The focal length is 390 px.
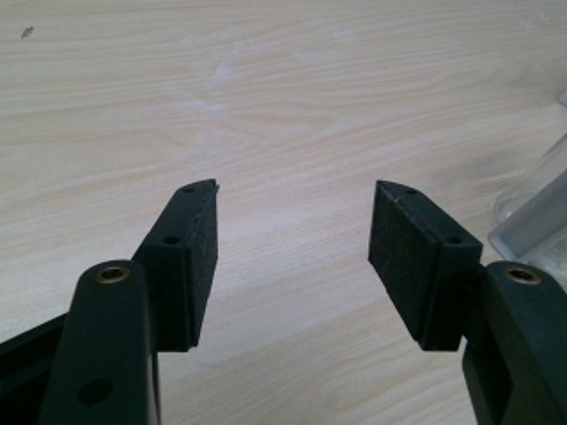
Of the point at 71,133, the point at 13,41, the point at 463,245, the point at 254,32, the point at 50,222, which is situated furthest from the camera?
the point at 254,32

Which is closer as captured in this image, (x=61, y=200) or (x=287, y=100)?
(x=61, y=200)

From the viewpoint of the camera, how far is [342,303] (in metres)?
0.202

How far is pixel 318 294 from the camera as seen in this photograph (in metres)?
0.202

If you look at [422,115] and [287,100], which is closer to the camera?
[287,100]

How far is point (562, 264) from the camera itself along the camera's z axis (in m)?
0.228

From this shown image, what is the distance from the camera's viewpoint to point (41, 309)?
171mm

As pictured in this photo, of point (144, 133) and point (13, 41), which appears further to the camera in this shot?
point (13, 41)

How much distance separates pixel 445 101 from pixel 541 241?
17.4 centimetres

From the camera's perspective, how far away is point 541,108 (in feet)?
1.147

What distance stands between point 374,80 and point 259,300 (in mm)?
222

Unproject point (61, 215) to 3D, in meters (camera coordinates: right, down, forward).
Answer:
(-0.118, 0.001, 0.200)

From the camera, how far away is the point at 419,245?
8.7 centimetres

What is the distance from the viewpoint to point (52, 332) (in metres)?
0.070

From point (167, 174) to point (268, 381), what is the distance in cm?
13.0

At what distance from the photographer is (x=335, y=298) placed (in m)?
0.203

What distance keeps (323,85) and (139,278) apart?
26.8cm

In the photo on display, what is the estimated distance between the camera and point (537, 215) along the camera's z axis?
18.7 centimetres

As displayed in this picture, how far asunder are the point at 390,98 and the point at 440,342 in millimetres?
265

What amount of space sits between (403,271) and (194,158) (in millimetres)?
174

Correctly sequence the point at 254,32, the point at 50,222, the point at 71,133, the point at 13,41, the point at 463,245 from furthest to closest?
the point at 254,32 > the point at 13,41 > the point at 71,133 > the point at 50,222 > the point at 463,245

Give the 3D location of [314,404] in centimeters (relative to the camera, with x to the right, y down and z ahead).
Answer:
(1.4, 8.6, 17.1)

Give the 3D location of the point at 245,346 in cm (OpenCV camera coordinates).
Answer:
(-1.8, 6.3, 17.9)
